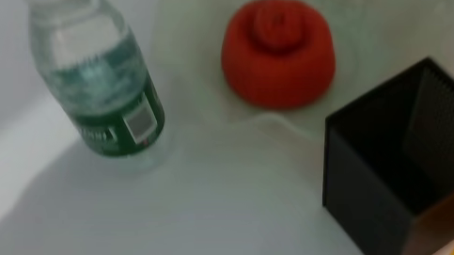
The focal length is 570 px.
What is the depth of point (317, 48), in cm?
40.3
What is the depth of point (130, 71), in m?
0.337
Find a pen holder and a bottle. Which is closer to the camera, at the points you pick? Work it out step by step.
Pen holder: pixel (417, 155), depth ≈ 37.8 cm
Bottle: pixel (87, 56), depth ≈ 31.7 cm
Compare the depths: 31.7 < 37.8
Closer to the camera: bottle
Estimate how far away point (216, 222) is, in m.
0.389
